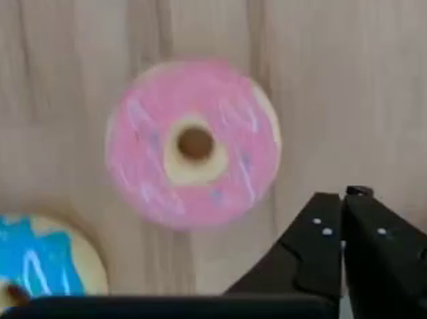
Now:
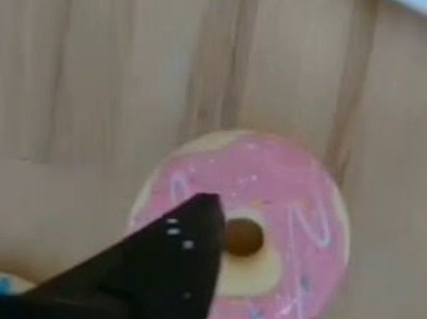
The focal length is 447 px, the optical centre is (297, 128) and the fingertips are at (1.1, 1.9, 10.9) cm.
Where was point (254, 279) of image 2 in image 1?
[210, 168]
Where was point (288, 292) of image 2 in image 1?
[235, 169]
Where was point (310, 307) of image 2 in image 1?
[258, 177]
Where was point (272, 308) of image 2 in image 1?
[226, 185]
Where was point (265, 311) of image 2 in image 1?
[222, 188]
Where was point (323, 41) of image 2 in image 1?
out of view
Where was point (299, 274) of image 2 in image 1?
[240, 154]
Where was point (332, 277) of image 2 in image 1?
[271, 154]
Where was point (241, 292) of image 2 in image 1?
[202, 179]
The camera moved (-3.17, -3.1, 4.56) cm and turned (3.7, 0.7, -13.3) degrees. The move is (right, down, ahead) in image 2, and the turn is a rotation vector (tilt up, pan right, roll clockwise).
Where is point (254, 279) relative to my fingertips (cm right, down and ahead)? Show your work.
Match in image 1: (210, 168)
Lens distortion: small
With the camera's turn undone = (210, 168) rotated by (-3.7, -0.7, 13.3) degrees = (193, 175)
Parallax in y = 175 − 279 = -104 px
Pixels from centre = 175 − 128 = 47 px
Depth = (focal length × move down − pixels from centre × move ahead) ÷ parallax = (447 × (-3.1) − 47 × 4.56) ÷ (-104) = (-1385.7 − 214.32) ÷ (-104) = -1600.02 ÷ (-104) = 15.4 cm
Right of the camera = (x − centre x) × depth ÷ focal length = (254 − 297) × 15.4 ÷ 447 = -1.5 cm
Down from the camera = (y − centre y) × depth ÷ focal length = (279 − 128) × 15.4 ÷ 447 = 5.2 cm
Offset = (right, down, depth) − fingertips = (-1.5, 5.2, 15.4) − (1.1, 1.9, 10.9) = (-2.6, 3.3, 4.5) cm
Between the fingers? no
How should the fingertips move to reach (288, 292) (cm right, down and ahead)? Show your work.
Match in image 1: (235, 169)
Lens distortion: small
With the camera's turn undone = (235, 169) rotated by (-3.7, -0.7, 13.3) degrees = (218, 182)
Parallax in y = 182 − 292 = -110 px
Pixels from centre = 182 − 128 = 54 px
Depth = (focal length × move down − pixels from centre × move ahead) ÷ parallax = (447 × (-3.1) − 54 × 4.56) ÷ (-110) = (-1385.7 − 246.24) ÷ (-110) = -1631.94 ÷ (-110) = 14.8 cm
Right of the camera = (x − centre x) × depth ÷ focal length = (288 − 297) × 14.8 ÷ 447 = -0.3 cm
Down from the camera = (y − centre y) × depth ÷ focal length = (292 − 128) × 14.8 ÷ 447 = 5.4 cm
Offset = (right, down, depth) − fingertips = (-0.3, 5.4, 14.8) − (1.1, 1.9, 10.9) = (-1.4, 3.5, 3.9) cm
Between the fingers? no
